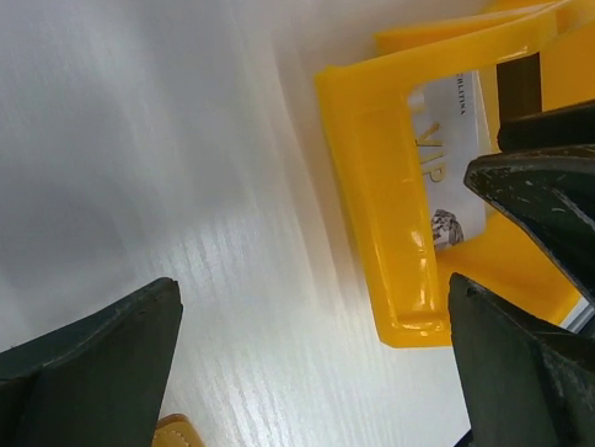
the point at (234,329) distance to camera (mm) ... 190
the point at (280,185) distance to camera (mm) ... 188
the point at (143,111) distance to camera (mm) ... 150
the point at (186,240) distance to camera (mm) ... 169
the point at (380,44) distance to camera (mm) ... 202
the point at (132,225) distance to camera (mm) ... 156
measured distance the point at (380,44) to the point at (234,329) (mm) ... 132
